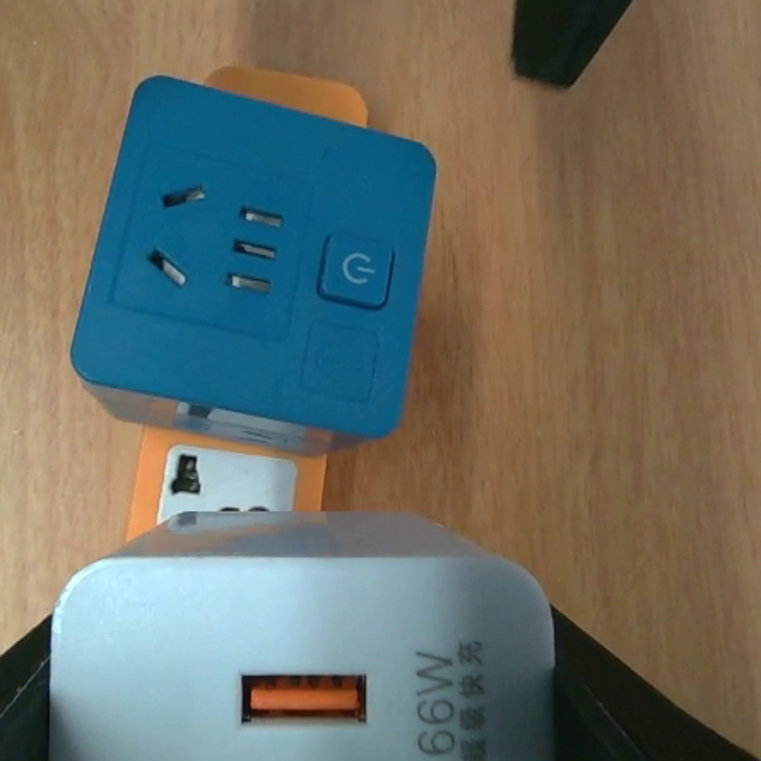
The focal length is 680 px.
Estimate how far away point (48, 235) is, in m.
0.21
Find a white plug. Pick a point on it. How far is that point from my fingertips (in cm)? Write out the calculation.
Where the fingertips would meet: at (300, 621), depth ≈ 9.5 cm
White plug: at (245, 654), depth ≈ 6.6 cm
Forward = object depth - fingertip depth = 6.6 - 9.5 = -2.9 cm
Right of the fingertips ≈ -0.6 cm
Down from the fingertips ≈ -0.7 cm
Total distance = √(forward² + right² + down²) = √((-2.9)² + (-0.6)² + (-0.7)²) = 3.0 cm
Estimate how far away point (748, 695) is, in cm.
20.7
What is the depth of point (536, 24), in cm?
11.8
